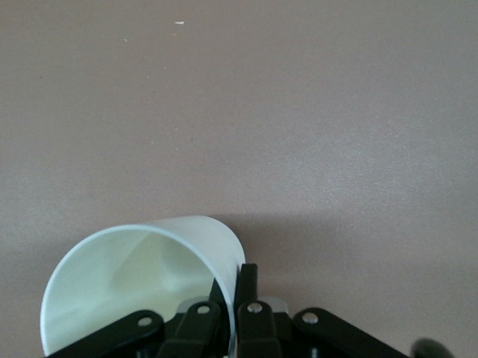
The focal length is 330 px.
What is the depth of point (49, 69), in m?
0.231
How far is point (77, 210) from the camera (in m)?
0.214
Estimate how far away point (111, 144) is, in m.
0.219
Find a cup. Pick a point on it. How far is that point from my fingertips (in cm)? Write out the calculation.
Where the fingertips would meet: at (236, 280), depth ≈ 16.4 cm
Cup: at (162, 263), depth ≈ 20.4 cm
Forward = object depth - fingertip depth = 20.4 - 16.4 = 4.0 cm
Right of the fingertips ≈ -4.8 cm
Down from the fingertips ≈ 0.4 cm
Straight-line distance = √(forward² + right² + down²) = √(4.0² + (-4.8)² + 0.4²) = 6.3 cm
